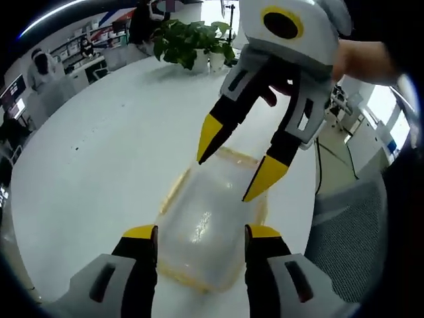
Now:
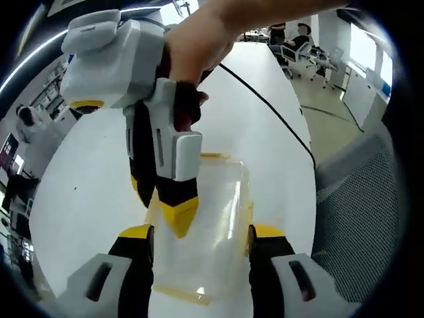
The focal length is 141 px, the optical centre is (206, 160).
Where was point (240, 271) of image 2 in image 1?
[239, 270]
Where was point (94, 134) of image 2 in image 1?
[110, 99]
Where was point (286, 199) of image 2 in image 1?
[289, 214]
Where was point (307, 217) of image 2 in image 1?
[302, 234]
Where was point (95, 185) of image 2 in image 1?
[99, 150]
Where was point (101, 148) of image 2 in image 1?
[115, 115]
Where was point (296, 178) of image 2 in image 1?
[299, 198]
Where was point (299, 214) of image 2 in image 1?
[297, 229]
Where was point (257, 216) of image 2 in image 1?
[263, 223]
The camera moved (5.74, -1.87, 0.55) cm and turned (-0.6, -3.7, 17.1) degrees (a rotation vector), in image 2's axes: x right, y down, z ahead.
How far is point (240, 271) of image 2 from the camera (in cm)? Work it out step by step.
Match in image 1: (239, 270)
Lens distortion: too large to triangulate
Depth by eye: about 14.8 cm
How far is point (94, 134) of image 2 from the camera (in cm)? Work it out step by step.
Match in image 1: (110, 99)
Lens distortion: too large to triangulate
Depth by eye: about 44.0 cm
